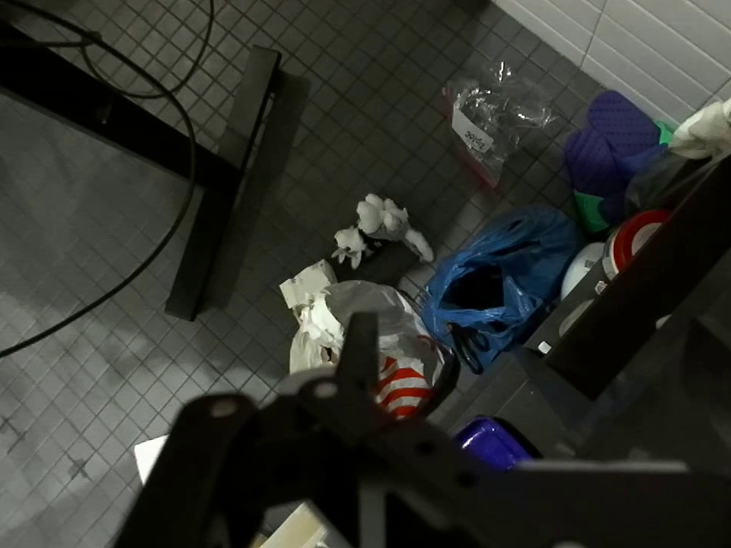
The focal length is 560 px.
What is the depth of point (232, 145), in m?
1.16
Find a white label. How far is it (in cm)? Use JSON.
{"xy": [471, 134], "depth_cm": 109.8}
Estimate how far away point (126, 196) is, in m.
1.24
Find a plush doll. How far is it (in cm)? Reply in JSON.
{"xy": [384, 218], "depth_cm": 110.9}
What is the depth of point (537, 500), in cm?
7.8
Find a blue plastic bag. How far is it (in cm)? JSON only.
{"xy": [495, 282], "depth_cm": 98.9}
